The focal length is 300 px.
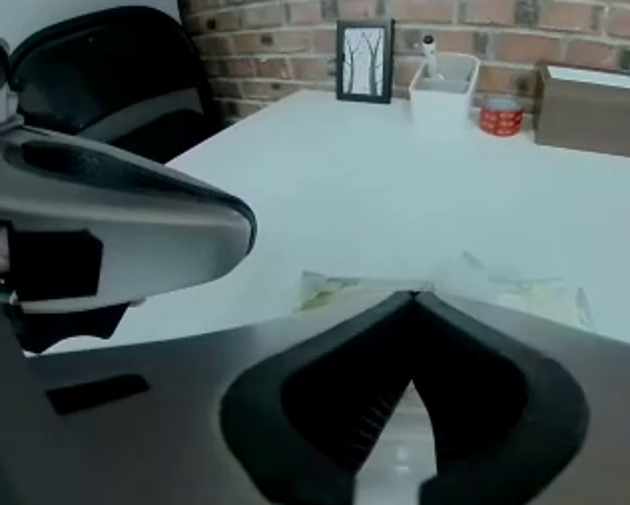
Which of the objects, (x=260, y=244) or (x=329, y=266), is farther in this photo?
(x=260, y=244)

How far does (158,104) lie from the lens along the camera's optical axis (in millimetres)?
613

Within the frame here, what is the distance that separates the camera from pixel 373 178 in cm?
34.0

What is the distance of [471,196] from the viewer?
282mm

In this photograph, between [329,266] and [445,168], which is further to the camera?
[445,168]

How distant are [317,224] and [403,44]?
36.6 cm

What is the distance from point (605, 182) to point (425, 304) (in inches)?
12.69

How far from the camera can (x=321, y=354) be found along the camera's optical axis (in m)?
0.077

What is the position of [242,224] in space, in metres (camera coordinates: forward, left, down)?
(0.115, 0.027, -0.009)

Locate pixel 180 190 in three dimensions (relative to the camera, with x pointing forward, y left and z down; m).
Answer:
(0.114, 0.050, -0.020)

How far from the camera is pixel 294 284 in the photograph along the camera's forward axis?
26.9 cm

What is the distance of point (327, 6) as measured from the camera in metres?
0.444

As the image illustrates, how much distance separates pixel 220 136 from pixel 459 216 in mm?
415

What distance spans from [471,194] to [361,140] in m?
0.187

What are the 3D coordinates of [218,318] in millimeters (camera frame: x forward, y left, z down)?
(264, 78, 54)

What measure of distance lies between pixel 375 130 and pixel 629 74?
41.5cm

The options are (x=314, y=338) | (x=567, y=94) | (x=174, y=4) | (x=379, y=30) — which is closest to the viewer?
(x=314, y=338)

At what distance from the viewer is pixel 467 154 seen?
330mm

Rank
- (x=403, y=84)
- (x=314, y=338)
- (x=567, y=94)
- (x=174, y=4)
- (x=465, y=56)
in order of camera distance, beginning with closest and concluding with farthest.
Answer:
(x=314, y=338)
(x=567, y=94)
(x=465, y=56)
(x=403, y=84)
(x=174, y=4)

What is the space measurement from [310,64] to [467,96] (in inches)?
14.58

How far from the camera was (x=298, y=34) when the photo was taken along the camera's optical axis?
0.522m

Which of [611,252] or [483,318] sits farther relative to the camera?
[611,252]

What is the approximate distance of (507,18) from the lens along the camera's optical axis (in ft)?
0.949
